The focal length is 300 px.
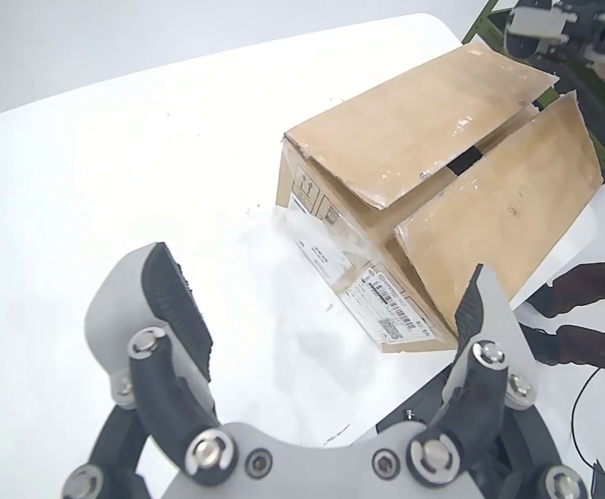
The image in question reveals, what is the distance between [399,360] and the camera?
1.242 ft

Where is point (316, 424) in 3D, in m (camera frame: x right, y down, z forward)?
(0.016, 0.204, 0.341)

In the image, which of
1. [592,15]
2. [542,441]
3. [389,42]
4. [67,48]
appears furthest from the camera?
[67,48]

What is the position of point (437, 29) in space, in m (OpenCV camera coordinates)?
(0.297, -0.487, 0.624)

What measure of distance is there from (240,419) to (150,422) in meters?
0.307

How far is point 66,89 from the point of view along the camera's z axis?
1.142 meters

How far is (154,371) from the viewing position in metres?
0.074

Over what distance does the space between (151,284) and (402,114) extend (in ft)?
0.916

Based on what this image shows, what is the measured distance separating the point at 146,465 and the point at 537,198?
491mm

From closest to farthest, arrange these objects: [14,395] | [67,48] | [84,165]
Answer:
1. [14,395]
2. [84,165]
3. [67,48]

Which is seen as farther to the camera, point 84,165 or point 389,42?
point 389,42

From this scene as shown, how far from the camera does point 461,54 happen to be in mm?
347

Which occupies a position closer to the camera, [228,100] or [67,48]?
[228,100]

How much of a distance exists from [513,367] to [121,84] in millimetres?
564

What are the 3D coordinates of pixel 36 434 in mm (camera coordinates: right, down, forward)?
(-269, 186, 296)

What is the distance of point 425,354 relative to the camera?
38.4 centimetres

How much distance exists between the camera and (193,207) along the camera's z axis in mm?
405

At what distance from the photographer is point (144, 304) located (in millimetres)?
86

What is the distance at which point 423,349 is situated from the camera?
0.279 m

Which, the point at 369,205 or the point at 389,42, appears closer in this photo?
the point at 369,205

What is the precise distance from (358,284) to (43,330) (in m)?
0.345

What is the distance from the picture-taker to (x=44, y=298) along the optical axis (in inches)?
13.39

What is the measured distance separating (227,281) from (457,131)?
0.307 metres
